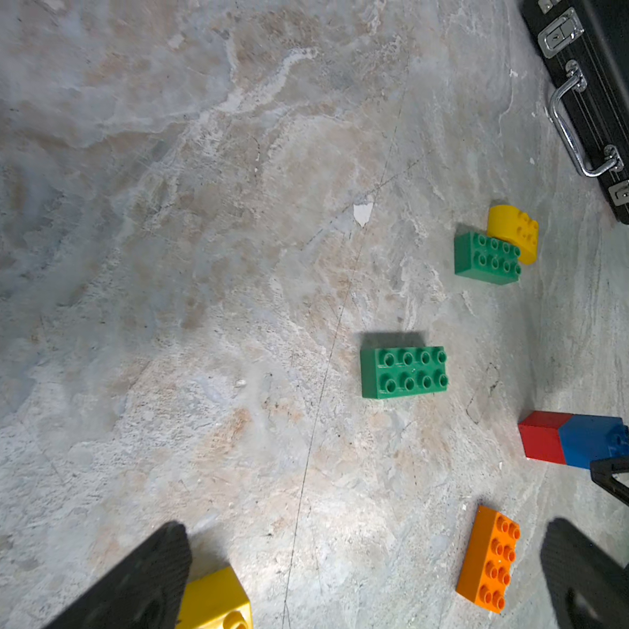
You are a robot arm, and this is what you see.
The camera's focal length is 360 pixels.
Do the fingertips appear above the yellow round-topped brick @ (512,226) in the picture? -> no
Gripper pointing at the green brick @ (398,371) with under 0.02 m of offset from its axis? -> no
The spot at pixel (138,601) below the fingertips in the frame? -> yes
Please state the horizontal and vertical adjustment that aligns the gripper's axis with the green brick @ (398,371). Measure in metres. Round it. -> 0.02 m to the right, then 0.05 m down
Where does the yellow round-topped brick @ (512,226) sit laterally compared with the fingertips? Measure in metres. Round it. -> 0.14 m to the right
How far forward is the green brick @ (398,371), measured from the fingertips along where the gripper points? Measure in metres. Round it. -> 0.15 m
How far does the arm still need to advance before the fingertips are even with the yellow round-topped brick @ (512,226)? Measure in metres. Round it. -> 0.28 m
